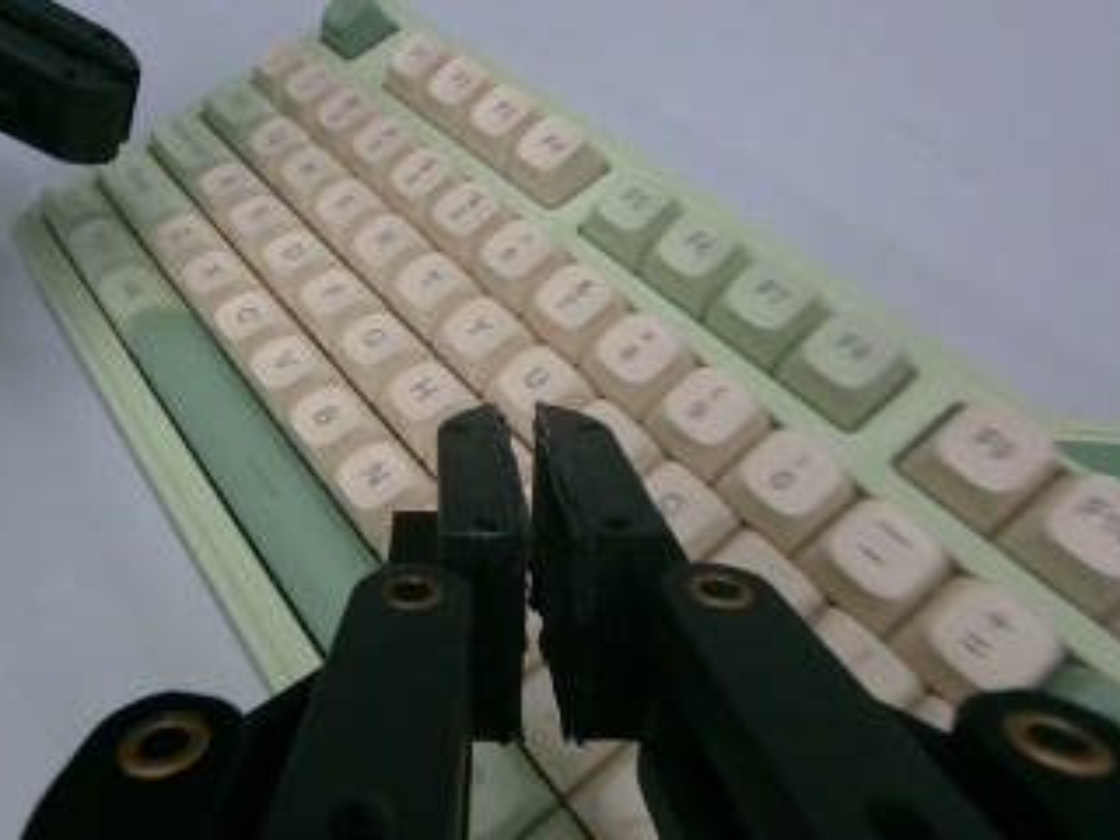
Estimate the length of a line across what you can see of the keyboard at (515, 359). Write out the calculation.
Actual size ≈ 22.5 cm
Endpoints: (56, 316), (1046, 410)
Size in the image = √((1046 − 56)² + (410 − 316)²) = 994 px
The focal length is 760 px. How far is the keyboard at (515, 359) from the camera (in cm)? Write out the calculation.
Depth = focal length × actual size ÷ size in the image = 760 × 22.5 ÷ 994 = 17.2 cm
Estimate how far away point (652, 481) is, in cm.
14.1
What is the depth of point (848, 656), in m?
0.120
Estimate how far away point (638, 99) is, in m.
0.250
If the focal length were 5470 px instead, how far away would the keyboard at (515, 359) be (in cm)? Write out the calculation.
Depth = focal length × actual size ÷ size in the image = 5470 × 22.5 ÷ 994 = 123.8 cm
